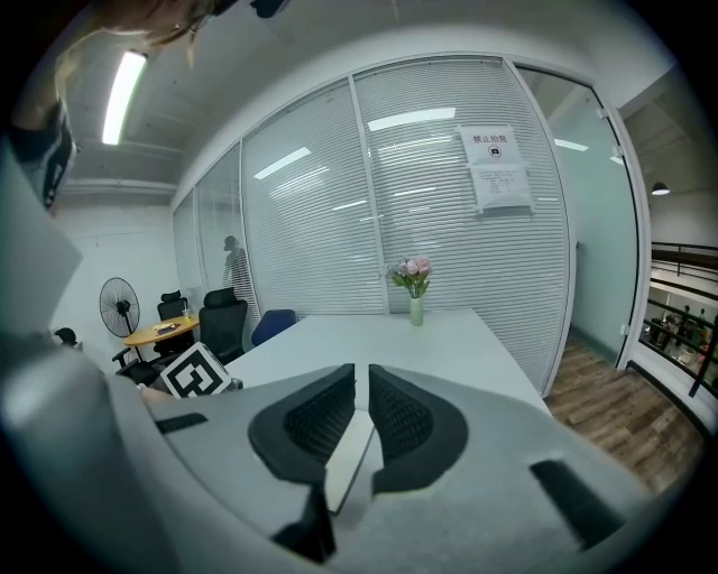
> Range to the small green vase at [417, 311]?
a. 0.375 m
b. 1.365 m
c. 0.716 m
c
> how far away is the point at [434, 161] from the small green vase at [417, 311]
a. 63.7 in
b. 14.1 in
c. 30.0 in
c
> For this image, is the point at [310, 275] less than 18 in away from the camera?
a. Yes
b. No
b
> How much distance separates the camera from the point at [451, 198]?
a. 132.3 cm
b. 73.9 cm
b
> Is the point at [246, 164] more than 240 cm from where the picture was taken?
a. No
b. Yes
a
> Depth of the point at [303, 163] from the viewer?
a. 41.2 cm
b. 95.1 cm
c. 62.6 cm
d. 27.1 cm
b
